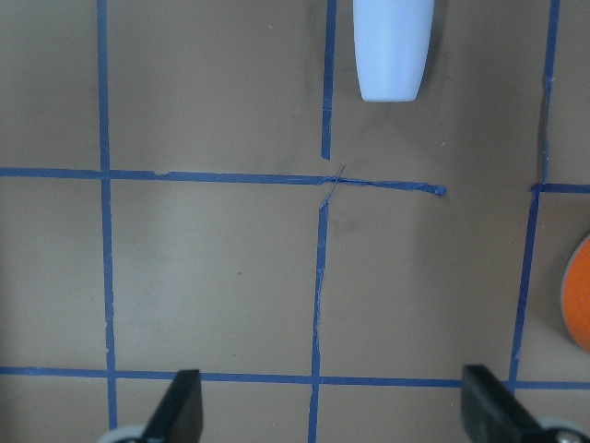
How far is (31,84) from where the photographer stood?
0.455 meters

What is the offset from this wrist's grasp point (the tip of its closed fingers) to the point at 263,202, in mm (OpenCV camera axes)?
(-53, -78, 317)

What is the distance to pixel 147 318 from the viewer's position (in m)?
0.499

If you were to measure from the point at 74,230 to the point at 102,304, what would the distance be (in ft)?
0.300

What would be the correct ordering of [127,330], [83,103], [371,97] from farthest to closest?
[127,330] > [83,103] > [371,97]

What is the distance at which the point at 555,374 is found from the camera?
1.668 ft

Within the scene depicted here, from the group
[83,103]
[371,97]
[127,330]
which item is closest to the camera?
[371,97]

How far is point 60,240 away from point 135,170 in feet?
0.397

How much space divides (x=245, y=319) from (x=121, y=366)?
0.162 m

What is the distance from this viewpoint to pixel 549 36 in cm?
44.9

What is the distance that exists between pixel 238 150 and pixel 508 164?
298 mm

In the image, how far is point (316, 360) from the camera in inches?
19.93

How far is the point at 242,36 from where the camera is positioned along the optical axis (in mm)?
449

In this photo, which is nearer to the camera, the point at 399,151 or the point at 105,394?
the point at 399,151

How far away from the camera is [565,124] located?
463 mm

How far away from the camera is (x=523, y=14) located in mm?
446

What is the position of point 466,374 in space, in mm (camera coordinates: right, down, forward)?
(55, 52, 142)

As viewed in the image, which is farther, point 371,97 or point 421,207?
point 421,207

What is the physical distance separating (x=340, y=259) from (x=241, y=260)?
4.44 inches

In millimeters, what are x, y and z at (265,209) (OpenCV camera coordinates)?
(-40, -11, 478)

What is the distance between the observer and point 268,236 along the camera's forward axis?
48.3cm

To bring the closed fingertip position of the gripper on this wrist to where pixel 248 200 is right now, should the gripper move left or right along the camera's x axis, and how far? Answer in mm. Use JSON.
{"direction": "left", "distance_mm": 69}

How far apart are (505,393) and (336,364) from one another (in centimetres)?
40.3

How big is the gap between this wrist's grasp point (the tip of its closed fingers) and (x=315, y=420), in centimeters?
40.4

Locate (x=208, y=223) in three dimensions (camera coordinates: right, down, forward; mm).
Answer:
(-103, 6, 481)

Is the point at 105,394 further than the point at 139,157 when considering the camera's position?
Yes

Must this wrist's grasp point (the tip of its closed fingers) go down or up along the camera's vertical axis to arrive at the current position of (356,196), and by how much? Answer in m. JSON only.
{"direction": "up", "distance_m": 0.085}
